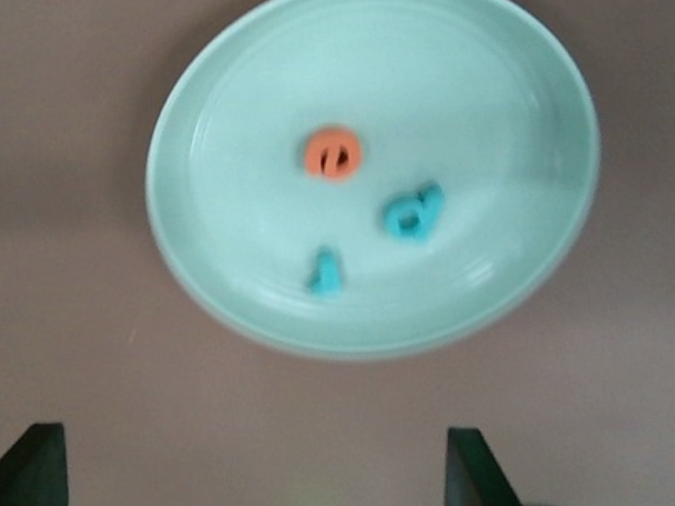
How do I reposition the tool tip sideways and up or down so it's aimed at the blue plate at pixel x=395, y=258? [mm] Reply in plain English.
Just 59 millimeters right and 13 millimeters up.
